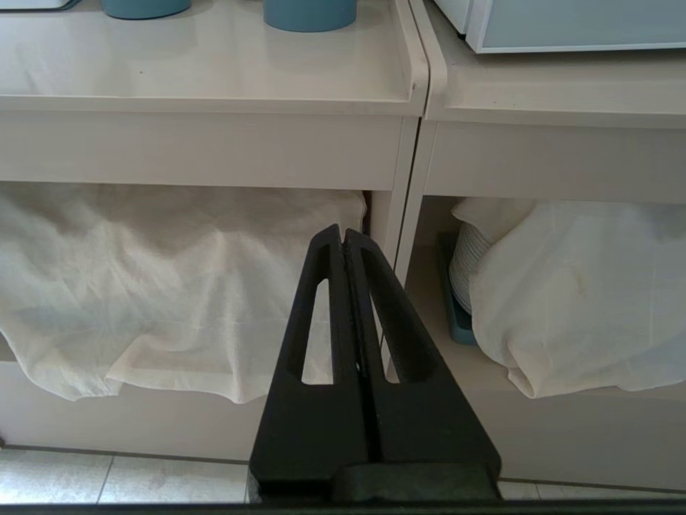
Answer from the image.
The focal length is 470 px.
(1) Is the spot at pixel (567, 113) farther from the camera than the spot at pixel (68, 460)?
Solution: no
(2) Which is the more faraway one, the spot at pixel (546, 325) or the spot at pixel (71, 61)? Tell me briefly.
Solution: The spot at pixel (546, 325) is the farther one.
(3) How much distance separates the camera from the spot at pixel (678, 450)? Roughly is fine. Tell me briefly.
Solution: Roughly 92 cm.
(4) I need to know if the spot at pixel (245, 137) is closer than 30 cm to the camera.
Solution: no
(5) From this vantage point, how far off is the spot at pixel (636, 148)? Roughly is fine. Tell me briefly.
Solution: 46 cm from the camera.
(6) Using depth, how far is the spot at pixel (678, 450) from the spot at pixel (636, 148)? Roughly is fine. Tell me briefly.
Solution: roughly 74 cm
